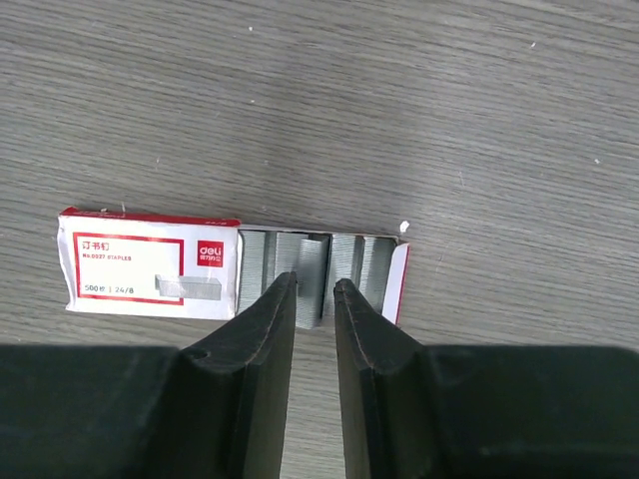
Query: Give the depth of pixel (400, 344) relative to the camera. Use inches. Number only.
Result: 3.2
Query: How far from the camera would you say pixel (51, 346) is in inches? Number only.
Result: 1.4
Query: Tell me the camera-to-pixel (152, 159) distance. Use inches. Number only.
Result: 6.0
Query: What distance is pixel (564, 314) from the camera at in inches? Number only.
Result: 6.7
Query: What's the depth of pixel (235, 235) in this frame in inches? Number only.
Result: 5.9
